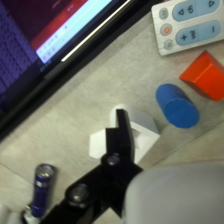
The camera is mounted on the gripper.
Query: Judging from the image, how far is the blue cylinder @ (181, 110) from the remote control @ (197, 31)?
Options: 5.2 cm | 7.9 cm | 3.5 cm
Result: 7.9 cm
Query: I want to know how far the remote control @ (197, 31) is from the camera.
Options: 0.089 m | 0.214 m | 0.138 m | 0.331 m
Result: 0.214 m
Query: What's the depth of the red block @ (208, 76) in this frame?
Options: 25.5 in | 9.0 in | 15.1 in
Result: 9.0 in
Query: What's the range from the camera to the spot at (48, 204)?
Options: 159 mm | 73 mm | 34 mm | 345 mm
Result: 345 mm
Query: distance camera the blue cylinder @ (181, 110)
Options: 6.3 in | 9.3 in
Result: 9.3 in
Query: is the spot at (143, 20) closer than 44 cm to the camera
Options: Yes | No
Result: Yes
